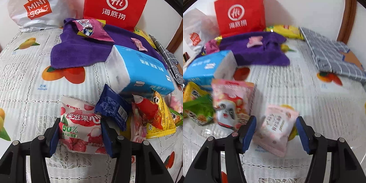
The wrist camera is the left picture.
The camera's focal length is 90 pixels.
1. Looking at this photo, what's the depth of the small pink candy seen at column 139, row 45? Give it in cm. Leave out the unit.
27.2
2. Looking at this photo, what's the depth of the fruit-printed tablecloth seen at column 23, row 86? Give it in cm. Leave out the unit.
13.1
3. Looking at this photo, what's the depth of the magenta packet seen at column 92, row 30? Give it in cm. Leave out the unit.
20.0
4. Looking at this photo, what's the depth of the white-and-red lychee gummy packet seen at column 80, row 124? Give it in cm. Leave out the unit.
9.1
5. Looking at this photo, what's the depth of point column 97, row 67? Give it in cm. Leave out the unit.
18.6
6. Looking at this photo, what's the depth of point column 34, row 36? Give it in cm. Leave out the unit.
22.2
